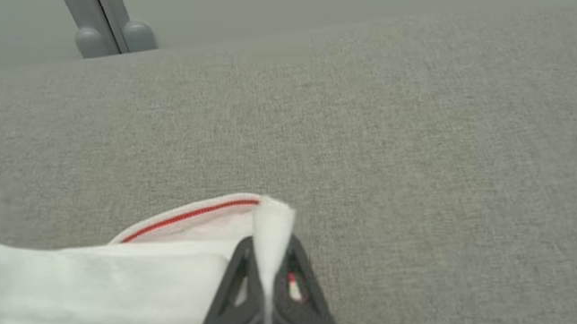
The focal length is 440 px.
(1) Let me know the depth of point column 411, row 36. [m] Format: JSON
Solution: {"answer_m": 0.330}
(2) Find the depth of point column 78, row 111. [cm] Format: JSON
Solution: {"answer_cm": 28.5}
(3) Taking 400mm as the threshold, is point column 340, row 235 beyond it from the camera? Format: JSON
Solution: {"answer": false}
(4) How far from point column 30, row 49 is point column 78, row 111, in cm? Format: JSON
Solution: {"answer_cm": 43.3}
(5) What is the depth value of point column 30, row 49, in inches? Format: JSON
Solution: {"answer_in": 24.6}
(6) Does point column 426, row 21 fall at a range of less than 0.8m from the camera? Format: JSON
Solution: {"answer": true}
